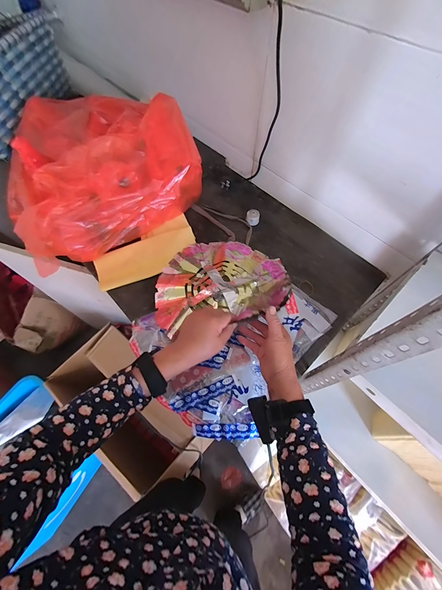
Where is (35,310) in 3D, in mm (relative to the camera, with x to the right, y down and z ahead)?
(-961, 78, 1253)

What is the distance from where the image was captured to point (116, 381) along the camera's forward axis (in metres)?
0.356

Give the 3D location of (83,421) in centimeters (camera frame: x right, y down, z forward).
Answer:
(-18.2, 16.6, 31.8)

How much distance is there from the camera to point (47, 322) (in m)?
1.295

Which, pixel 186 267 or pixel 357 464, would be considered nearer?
pixel 186 267

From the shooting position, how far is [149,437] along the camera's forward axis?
1.174m

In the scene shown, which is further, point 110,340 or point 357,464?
point 110,340

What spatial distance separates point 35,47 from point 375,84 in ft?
3.348

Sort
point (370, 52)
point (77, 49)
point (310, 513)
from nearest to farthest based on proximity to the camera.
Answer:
point (310, 513) → point (370, 52) → point (77, 49)

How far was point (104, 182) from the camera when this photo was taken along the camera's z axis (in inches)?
20.46

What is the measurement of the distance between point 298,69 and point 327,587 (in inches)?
31.55

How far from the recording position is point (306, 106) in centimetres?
53.5

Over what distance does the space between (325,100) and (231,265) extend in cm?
40.1

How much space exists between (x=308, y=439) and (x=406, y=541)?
68.4 cm

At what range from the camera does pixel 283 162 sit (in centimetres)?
63.5

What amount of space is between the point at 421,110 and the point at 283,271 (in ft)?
1.197

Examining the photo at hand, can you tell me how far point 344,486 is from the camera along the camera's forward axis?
0.693 meters

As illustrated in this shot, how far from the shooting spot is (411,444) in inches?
21.37

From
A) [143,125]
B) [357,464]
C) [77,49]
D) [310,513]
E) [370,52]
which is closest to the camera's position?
[310,513]

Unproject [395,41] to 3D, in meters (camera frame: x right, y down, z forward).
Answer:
(0.292, -0.423, 0.403)

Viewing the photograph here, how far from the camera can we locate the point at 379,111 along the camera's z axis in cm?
45.9

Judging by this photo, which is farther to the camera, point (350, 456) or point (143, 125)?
point (350, 456)

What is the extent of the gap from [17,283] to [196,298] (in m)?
1.549
